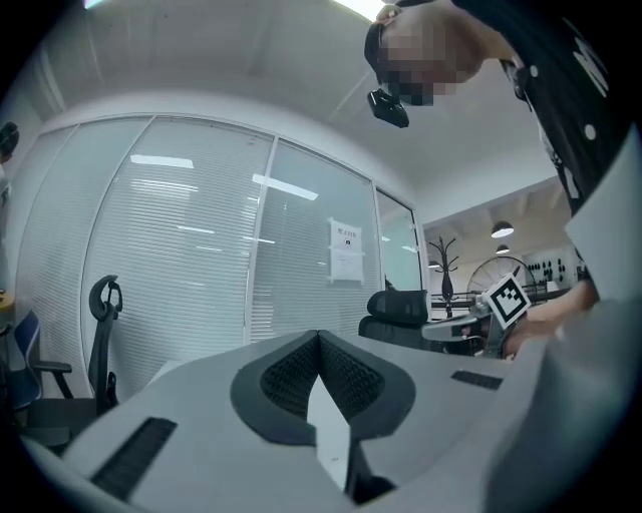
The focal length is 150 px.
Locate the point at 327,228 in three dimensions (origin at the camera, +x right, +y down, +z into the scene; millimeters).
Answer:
(68, -205, 1128)

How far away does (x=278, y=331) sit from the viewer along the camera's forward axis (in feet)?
2.691

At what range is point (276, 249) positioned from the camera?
91.3cm

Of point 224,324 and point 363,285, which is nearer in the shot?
point 224,324

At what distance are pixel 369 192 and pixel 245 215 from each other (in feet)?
4.122

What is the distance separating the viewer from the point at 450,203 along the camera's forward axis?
162.5 cm

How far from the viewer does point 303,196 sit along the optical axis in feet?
3.548

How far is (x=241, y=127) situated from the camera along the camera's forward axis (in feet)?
3.035

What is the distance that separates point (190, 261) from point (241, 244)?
0.971 feet

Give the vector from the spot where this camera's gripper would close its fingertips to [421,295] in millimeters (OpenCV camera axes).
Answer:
(454, 122, 481)

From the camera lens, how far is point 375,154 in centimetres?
175.0

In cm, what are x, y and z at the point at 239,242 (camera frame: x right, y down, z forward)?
(-45.5, -7.6, 81.2)

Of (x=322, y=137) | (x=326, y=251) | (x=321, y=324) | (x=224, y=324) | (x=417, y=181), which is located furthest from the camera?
(x=417, y=181)

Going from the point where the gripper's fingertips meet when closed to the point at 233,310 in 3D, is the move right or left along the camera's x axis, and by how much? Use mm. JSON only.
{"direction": "left", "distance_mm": 466}

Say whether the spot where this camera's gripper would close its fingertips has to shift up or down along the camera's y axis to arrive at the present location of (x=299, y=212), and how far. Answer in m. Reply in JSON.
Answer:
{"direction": "up", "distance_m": 0.358}

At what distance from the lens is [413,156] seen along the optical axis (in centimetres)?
214.7

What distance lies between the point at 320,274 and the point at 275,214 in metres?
0.497

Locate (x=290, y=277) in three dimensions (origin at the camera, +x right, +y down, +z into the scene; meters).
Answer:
(-0.173, 0.130, 0.922)

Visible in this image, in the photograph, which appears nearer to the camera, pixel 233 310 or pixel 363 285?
pixel 233 310

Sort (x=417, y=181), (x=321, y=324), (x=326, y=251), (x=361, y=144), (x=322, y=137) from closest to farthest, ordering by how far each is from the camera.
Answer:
(x=321, y=324) → (x=326, y=251) → (x=322, y=137) → (x=361, y=144) → (x=417, y=181)

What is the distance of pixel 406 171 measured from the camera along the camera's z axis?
83.98 inches

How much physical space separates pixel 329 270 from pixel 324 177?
0.796 meters

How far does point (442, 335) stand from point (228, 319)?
0.881m

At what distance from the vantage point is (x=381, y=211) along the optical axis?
5.213 ft

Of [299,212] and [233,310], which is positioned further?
[299,212]

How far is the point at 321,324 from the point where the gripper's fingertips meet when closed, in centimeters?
94.0

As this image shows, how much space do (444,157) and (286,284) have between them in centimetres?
283.8
